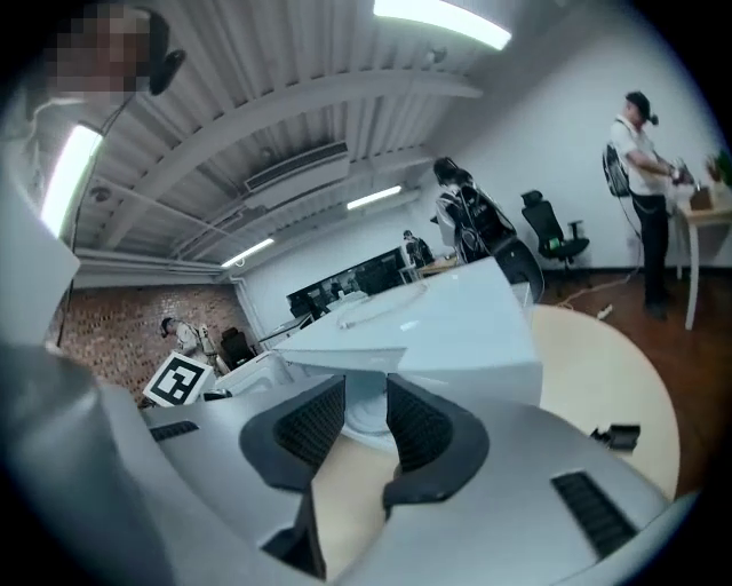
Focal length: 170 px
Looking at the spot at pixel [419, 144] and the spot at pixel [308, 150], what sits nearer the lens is the spot at pixel [308, 150].
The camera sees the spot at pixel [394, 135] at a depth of 231 cm.
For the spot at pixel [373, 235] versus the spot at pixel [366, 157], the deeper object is the spot at pixel [373, 235].
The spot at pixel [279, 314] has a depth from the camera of 418 cm.
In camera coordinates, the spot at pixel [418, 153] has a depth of 283 cm.
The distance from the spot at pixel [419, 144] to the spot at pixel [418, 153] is 21 cm.
